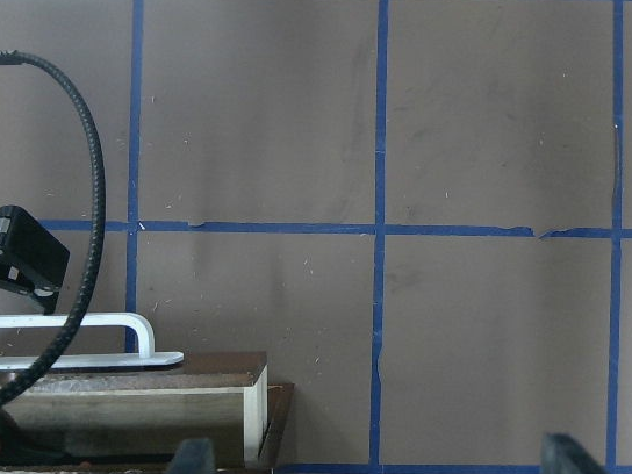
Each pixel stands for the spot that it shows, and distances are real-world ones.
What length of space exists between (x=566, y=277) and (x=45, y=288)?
464 millimetres

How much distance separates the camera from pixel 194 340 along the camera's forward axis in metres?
0.535

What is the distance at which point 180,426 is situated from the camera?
40.5 cm

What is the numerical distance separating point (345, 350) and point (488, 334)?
14.4 cm

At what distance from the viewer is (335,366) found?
1.748 ft

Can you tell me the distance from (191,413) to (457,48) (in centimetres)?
42.0

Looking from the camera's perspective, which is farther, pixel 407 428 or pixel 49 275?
pixel 407 428

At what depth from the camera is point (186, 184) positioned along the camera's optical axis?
540mm

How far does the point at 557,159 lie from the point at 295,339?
31.7cm

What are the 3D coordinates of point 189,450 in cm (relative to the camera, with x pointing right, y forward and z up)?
(-3.2, 13.7, -5.4)

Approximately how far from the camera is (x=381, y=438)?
20.88 inches

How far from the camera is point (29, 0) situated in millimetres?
547

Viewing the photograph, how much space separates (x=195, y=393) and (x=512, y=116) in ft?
1.298

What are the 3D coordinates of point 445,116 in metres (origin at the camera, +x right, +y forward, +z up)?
(0.129, 0.538, 0.120)

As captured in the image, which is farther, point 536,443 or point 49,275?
point 536,443

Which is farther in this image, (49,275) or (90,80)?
(90,80)

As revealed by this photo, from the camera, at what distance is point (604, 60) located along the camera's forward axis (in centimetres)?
53.7

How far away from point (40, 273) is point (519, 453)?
0.463m

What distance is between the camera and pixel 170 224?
1.769ft

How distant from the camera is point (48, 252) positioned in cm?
35.9

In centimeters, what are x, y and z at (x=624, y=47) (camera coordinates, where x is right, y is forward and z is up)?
(31.0, 53.8, 19.1)
